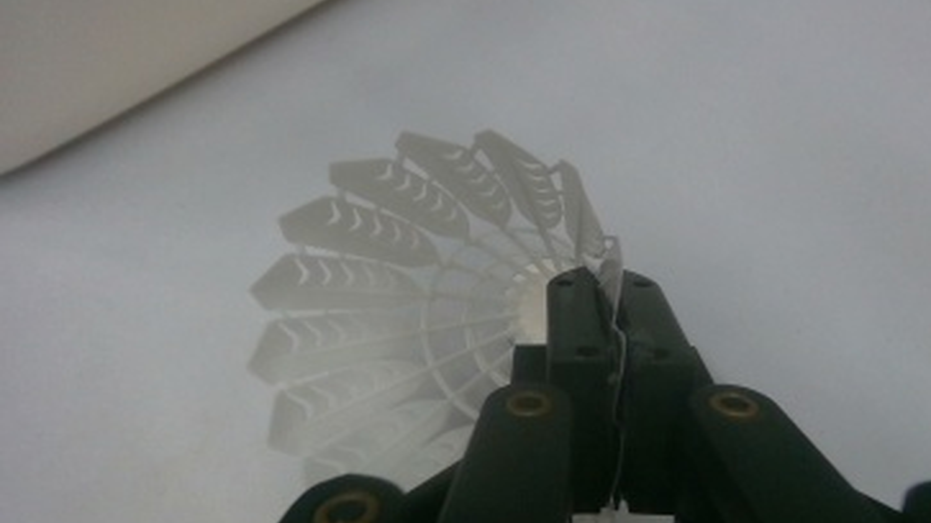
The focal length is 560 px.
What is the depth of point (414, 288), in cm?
15.6
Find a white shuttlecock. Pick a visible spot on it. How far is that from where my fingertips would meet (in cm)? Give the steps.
Where the fingertips would meet: pixel (587, 318), depth ~ 11.2 cm
White shuttlecock: pixel (406, 293), depth ~ 15.4 cm
Forward = object depth - fingertip depth = 15.4 - 11.2 = 4.2 cm
Right of the fingertips ~ -4.7 cm
Down from the fingertips ~ -0.4 cm
Distance = sqrt(forward**2 + right**2 + down**2) = sqrt(4.2**2 + (-4.7)**2 + (-0.4)**2) = 6.3 cm
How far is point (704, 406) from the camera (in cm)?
7.2
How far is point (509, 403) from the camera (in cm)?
7.4
